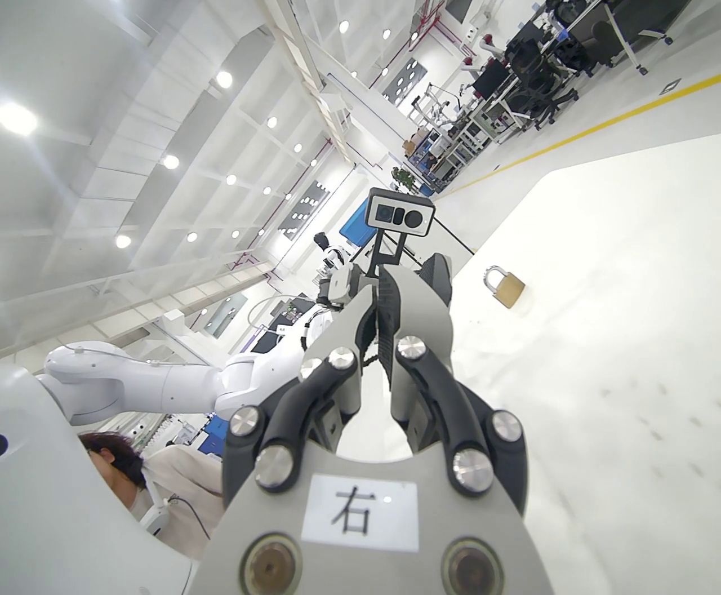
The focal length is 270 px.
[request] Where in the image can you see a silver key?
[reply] No silver key in view.
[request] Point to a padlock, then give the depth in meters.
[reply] (504, 286), 0.40 metres
